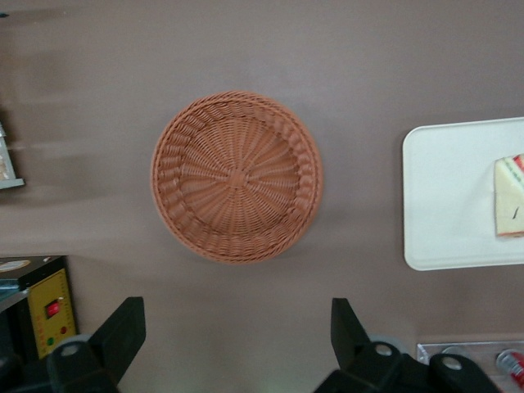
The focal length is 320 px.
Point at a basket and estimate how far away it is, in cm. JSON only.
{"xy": [237, 176], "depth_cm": 58.0}
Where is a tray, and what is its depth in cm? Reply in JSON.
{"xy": [445, 196], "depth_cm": 57.5}
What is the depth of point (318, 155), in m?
0.520
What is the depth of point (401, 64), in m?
0.543
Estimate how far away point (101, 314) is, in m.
0.657
